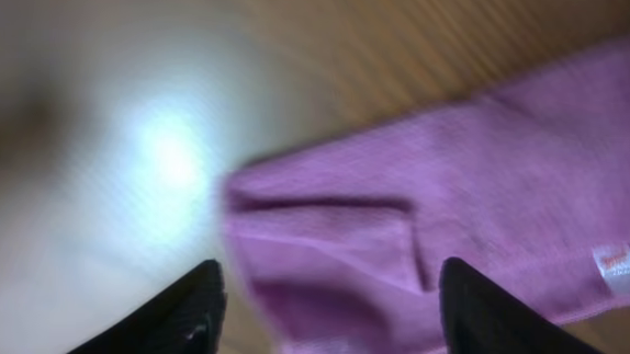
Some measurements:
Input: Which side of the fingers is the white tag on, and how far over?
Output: right by 20.4 cm
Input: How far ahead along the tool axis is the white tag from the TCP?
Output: 11.7 cm
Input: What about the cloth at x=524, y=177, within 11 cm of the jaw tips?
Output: no
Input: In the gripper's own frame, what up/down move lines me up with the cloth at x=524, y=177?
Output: down by 3.9 cm
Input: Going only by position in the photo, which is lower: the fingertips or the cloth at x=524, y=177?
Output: the fingertips
